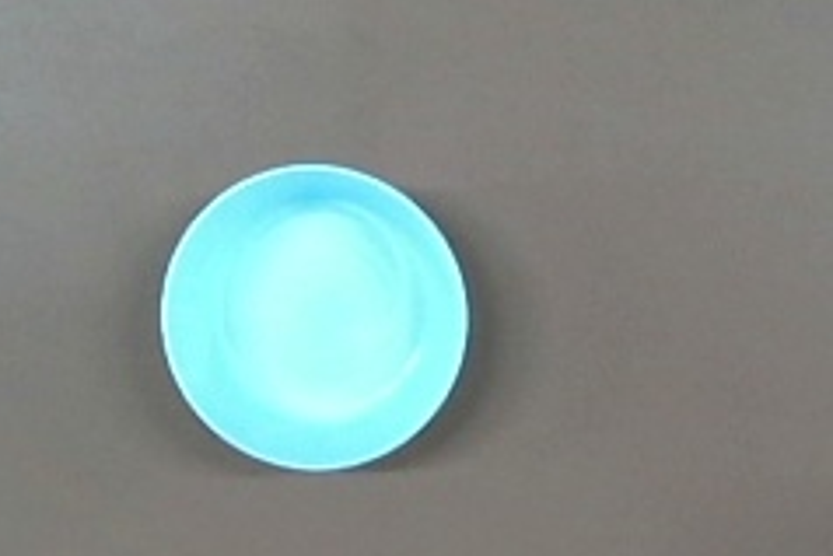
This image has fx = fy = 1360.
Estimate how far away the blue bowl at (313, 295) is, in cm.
54.8
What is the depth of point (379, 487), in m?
0.58
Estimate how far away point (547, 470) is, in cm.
58.0
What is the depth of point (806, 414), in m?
0.57
